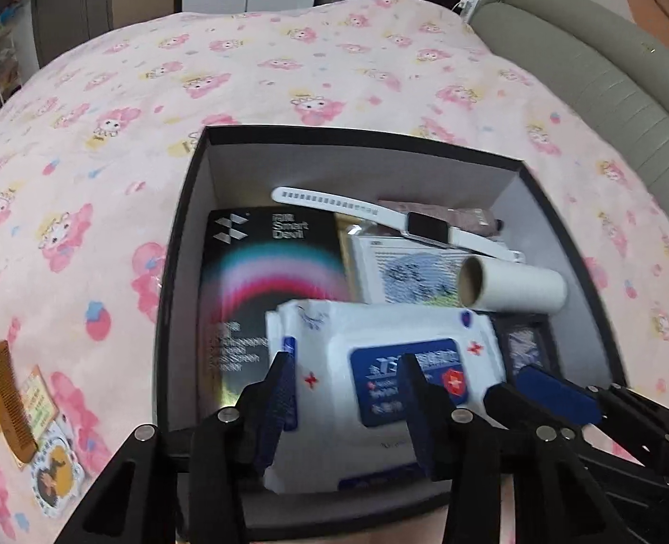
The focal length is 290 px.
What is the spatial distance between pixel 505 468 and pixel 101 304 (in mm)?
275

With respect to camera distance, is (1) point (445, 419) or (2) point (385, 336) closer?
(1) point (445, 419)

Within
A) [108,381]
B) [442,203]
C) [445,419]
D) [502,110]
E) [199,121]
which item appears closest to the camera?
[445,419]

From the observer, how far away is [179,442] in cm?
6.6

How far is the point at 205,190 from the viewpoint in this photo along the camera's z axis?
0.189 m

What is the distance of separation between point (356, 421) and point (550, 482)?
0.336 ft

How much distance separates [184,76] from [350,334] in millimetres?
520

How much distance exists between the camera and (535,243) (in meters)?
0.234

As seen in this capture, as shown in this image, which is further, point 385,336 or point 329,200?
point 329,200

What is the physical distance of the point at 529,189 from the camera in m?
0.234

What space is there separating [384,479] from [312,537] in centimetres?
5.5

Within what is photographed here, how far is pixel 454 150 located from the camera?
220 mm

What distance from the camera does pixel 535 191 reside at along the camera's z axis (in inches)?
8.94

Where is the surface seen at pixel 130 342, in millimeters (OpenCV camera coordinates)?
(-156, 51, 178)

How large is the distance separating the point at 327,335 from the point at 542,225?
22.6cm

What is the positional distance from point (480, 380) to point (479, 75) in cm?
61.4

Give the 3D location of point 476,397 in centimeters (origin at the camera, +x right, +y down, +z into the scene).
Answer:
(8.8, 7.7, 15.4)

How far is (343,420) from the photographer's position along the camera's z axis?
130mm

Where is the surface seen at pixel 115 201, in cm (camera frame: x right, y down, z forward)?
(-22.9, -7.7, 23.5)

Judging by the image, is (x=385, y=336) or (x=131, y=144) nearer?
(x=385, y=336)

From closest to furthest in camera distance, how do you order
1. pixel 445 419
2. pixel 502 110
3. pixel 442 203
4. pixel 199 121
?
pixel 445 419 < pixel 442 203 < pixel 199 121 < pixel 502 110

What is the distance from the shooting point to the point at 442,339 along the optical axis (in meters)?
0.170

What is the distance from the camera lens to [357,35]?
23.54 inches
